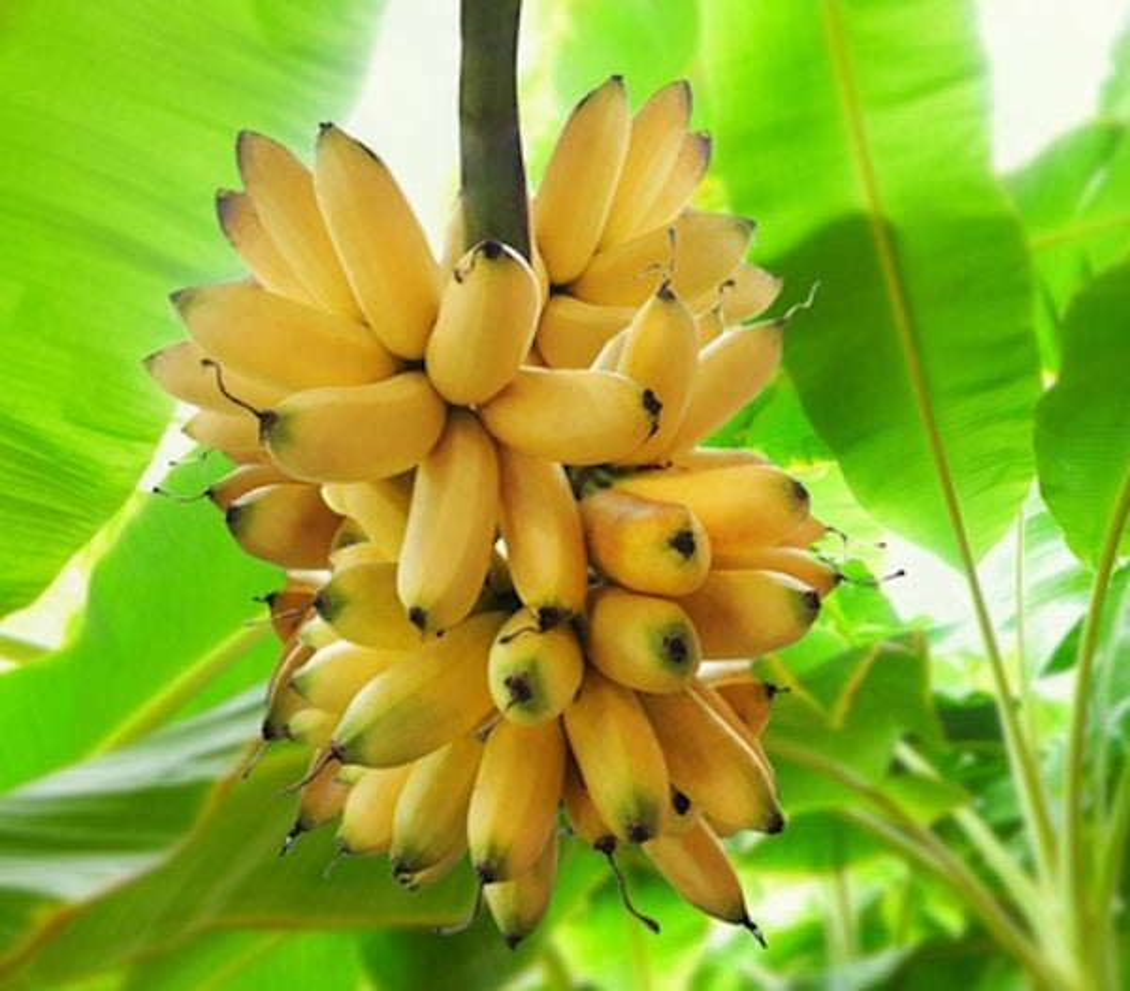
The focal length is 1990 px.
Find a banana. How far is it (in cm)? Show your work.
Location: (377, 242)
Edges: (330, 125), (422, 357)
Apparent size = sqrt((422 - 330)**2 + (357 - 125)**2) = 250 px
Physical size ~ 11.1 cm
Distance from the camera = focal length * physical size / apparent size = 1990 * 11.1 / 250 = 88.4 cm
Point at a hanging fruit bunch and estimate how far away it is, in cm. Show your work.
Location: (509, 507)
Edges: (351, 138), (629, 907)
Apparent size = sqrt((629 - 351)**2 + (907 - 138)**2) = 818 px
Physical size ~ 37.1 cm
Distance from the camera = focal length * physical size / apparent size = 1990 * 37.1 / 818 = 90.3 cm
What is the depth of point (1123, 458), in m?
1.180
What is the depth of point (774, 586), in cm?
90.5
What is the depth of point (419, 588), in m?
0.851
